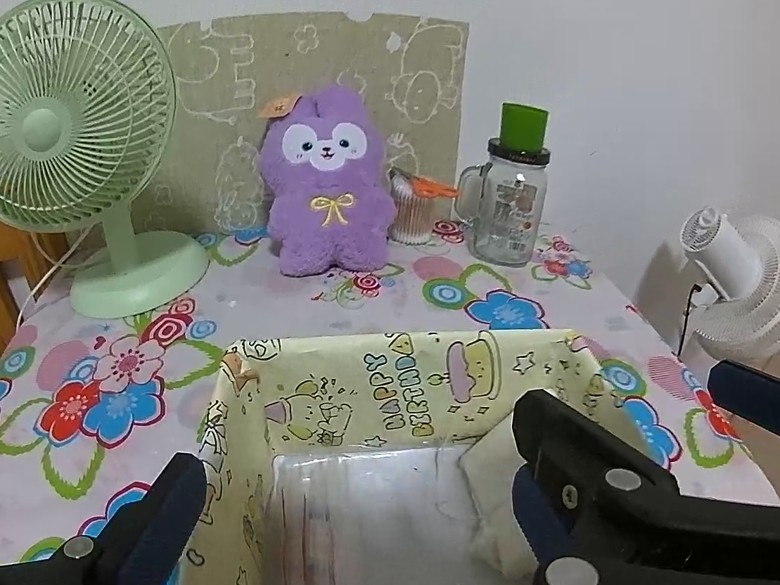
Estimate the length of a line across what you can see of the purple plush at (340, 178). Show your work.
Actual size ≈ 12.4 cm
Opposite edges: (270, 189), (383, 173)
Apparent size = √((383 - 270)² + (189 - 173)²) = 114 px
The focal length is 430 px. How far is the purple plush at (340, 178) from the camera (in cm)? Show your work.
Depth = focal length · actual size / apparent size = 430 · 12.4 / 114 = 46.8 cm
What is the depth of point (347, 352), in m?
0.220
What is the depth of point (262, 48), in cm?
42.3
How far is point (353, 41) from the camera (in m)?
0.434
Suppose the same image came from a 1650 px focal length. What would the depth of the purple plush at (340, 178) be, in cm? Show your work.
Depth = focal length · actual size / apparent size = 1650 · 12.4 / 114 = 179.5 cm
